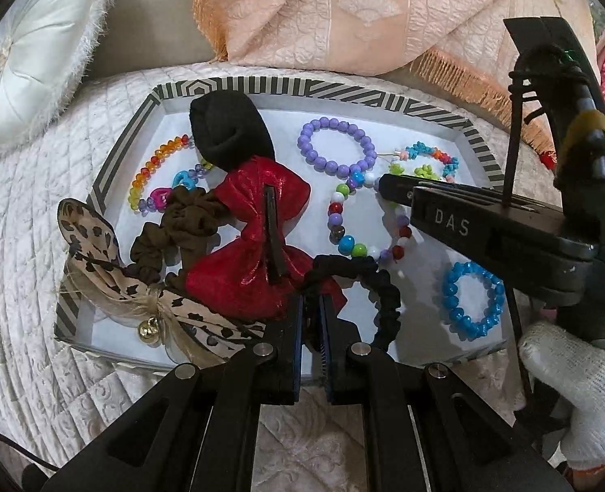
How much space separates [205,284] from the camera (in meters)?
0.111

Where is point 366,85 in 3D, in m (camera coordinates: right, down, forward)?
(0.083, -0.209, 0.272)

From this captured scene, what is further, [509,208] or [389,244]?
[389,244]

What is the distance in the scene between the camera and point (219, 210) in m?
0.144

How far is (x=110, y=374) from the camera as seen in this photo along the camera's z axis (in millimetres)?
107

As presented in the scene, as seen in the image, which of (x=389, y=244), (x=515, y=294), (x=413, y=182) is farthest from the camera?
(x=389, y=244)

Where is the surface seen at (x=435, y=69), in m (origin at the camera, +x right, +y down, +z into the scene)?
(0.179, -0.239, 0.243)

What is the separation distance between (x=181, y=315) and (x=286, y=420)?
0.079m

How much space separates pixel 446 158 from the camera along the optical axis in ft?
0.697

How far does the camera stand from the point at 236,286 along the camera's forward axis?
0.115 meters

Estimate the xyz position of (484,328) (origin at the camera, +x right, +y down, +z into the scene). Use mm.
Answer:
(128, 59, 137)

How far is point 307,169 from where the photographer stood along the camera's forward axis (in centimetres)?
18.5

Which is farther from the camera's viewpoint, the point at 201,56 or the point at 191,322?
the point at 201,56

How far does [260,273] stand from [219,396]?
69 millimetres

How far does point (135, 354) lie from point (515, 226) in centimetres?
18.7

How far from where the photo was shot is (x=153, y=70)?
0.282 m

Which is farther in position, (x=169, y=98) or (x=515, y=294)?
(x=169, y=98)

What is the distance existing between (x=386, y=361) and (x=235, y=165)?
13.2cm

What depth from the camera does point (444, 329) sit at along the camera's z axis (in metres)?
0.144

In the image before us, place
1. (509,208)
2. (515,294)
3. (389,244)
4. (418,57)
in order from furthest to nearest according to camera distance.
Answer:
(418,57), (389,244), (515,294), (509,208)

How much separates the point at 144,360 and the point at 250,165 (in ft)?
0.440

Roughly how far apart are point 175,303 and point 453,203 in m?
0.129

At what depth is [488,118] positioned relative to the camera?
29.4cm
